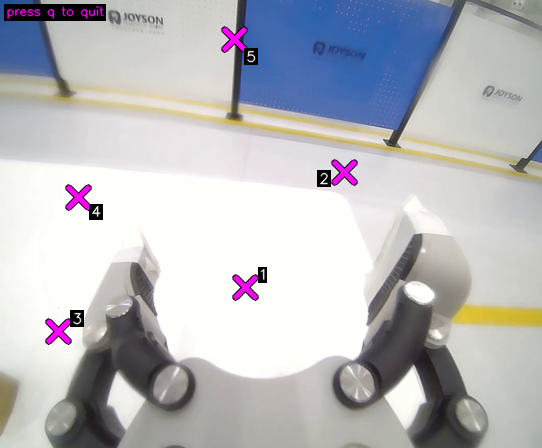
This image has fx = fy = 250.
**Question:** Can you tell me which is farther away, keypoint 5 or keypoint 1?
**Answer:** keypoint 5

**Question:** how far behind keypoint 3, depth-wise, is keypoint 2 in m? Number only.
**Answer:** 1.63

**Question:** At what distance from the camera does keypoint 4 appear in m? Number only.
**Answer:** 0.37

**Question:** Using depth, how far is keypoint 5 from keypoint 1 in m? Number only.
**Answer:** 2.12

